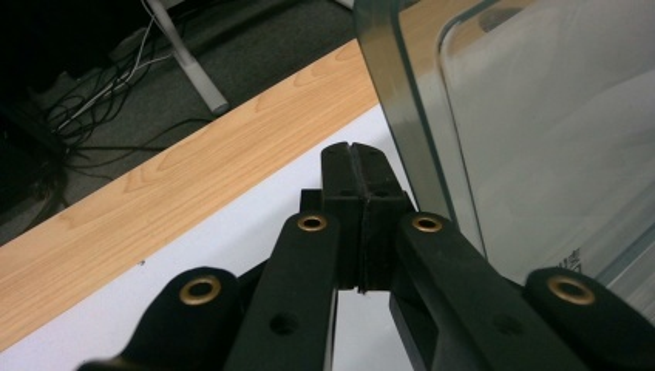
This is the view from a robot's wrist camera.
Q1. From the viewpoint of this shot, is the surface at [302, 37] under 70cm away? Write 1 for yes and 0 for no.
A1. 0

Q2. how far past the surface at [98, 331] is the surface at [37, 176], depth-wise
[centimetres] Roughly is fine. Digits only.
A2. 89

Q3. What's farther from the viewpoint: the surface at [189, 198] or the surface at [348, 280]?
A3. surface at [189, 198]

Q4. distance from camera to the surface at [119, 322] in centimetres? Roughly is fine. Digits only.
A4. 18

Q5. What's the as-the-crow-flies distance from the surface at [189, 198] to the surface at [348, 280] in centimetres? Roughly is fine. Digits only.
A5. 19

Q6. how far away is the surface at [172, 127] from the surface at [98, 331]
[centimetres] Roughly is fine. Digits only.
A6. 122

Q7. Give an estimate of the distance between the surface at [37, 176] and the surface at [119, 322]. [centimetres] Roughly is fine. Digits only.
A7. 121

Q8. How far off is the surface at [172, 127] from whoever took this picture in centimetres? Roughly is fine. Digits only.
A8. 127

